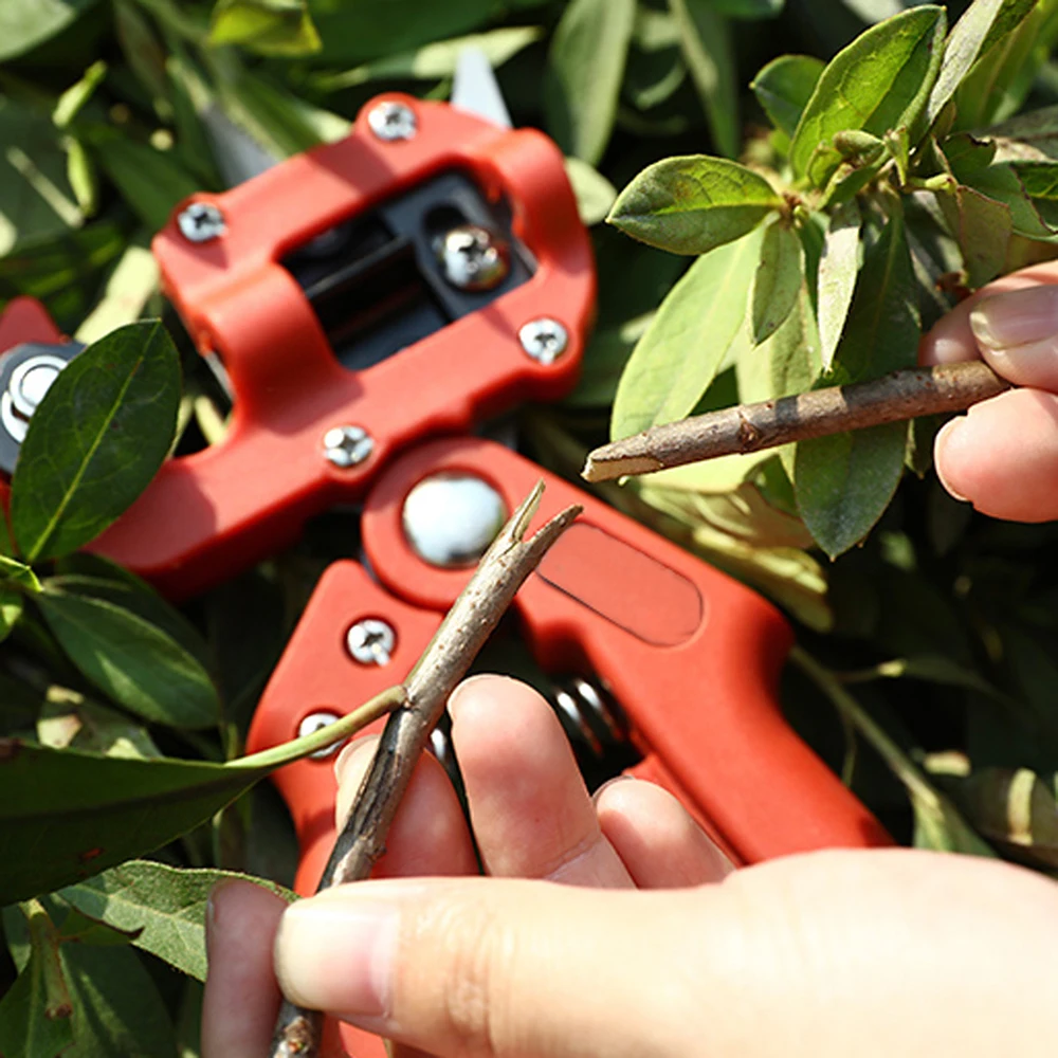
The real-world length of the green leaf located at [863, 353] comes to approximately 4.3 cm.
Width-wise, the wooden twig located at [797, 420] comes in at 0.5 cm.
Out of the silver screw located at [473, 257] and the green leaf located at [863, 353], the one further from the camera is the silver screw.
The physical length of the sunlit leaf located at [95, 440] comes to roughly 3.3 cm.
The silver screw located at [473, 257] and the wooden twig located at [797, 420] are 6.2 cm apart.
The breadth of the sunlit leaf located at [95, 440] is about 1.6 cm.
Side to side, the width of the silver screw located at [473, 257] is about 0.9 cm.
